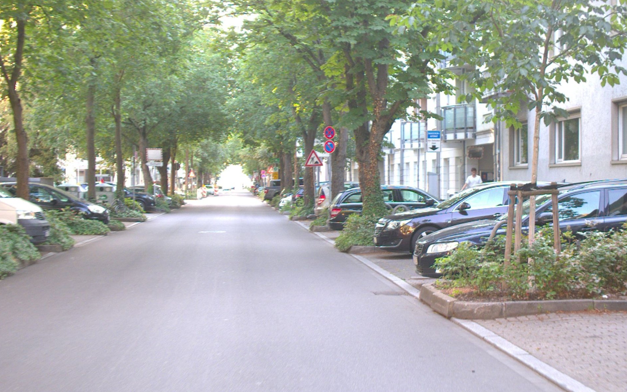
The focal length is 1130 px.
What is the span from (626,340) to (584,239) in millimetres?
3828

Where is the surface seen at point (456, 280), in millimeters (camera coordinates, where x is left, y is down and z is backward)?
(-1877, 1093, -14853)

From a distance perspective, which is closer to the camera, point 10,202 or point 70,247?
point 10,202

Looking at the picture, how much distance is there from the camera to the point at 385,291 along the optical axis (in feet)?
54.9

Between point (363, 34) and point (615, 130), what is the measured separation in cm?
820

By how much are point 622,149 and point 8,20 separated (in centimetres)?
1478

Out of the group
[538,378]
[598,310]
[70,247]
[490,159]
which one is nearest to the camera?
[538,378]

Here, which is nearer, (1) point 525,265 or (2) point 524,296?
(2) point 524,296

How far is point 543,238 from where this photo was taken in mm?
14602

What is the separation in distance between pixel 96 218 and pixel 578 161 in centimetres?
1491

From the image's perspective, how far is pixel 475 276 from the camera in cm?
1332

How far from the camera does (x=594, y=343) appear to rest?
11.0 m

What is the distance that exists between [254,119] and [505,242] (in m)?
56.8

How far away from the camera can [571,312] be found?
41.5ft

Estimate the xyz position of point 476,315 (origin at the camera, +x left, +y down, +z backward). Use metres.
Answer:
(-1.84, 1.33, -12.79)

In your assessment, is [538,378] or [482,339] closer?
[538,378]

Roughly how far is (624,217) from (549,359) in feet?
21.5

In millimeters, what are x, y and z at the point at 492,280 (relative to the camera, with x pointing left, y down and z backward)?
(-2081, 972, -13148)

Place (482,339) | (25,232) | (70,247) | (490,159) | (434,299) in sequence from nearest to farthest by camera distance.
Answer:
(482,339) → (434,299) → (25,232) → (70,247) → (490,159)

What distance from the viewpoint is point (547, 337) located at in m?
11.7

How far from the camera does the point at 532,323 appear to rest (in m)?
12.5

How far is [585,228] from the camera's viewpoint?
1602 centimetres

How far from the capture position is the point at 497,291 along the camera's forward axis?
13.9m
